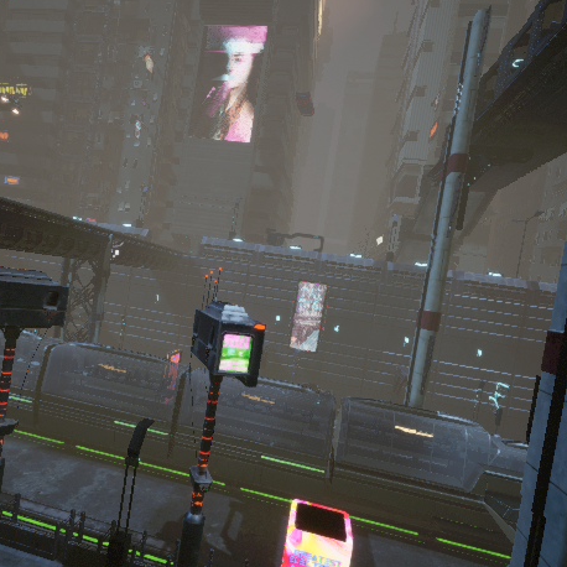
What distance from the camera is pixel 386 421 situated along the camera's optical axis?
35.8 meters

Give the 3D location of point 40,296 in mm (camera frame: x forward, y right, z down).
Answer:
(10867, -7149, 383)

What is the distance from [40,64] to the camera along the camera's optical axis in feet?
167

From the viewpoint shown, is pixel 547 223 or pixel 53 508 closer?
pixel 53 508

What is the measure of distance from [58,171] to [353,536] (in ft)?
179

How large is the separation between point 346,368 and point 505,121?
22816 mm

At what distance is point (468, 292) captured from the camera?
36.8 meters

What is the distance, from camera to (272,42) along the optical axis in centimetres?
5187

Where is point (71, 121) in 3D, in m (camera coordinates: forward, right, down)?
(53.19, -29.97, -22.68)

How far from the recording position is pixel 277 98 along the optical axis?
52.9 metres

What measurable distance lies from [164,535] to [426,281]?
63.2 ft

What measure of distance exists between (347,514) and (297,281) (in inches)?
828

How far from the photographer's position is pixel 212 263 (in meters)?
38.3

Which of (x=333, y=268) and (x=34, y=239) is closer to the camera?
(x=34, y=239)

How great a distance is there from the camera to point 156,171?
54.4 metres

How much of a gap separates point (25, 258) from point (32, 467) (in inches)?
1120

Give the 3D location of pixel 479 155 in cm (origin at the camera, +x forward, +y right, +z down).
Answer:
(2440, 1108, -733)

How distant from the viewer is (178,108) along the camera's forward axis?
53485 millimetres

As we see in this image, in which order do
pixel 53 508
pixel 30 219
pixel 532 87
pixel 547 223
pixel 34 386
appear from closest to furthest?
pixel 53 508
pixel 30 219
pixel 532 87
pixel 34 386
pixel 547 223

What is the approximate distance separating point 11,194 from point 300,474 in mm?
53785

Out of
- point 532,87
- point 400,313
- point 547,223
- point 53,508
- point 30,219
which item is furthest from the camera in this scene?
point 547,223

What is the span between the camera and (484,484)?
19181mm
